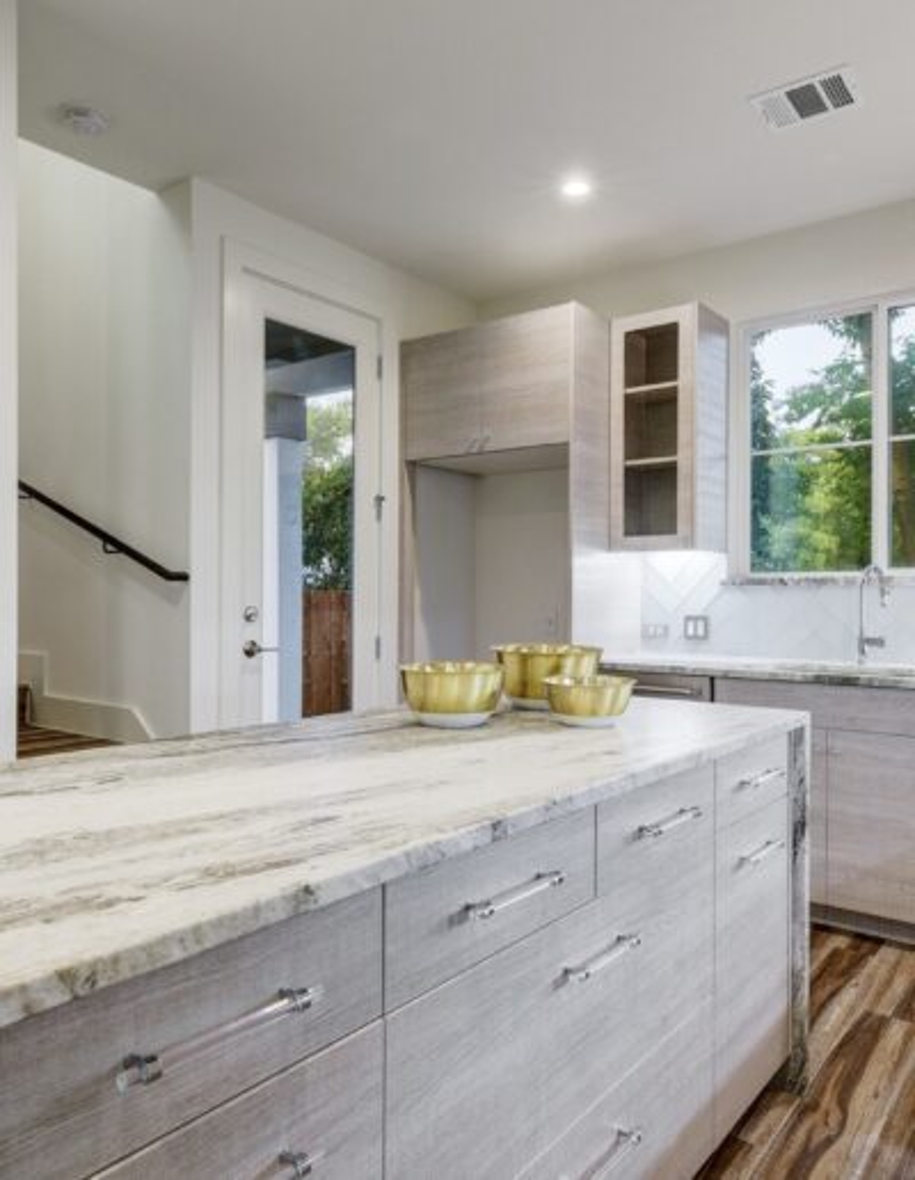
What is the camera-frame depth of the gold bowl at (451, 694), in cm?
176.6
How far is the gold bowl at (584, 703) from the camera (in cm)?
178.2
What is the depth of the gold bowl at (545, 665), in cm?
201.4
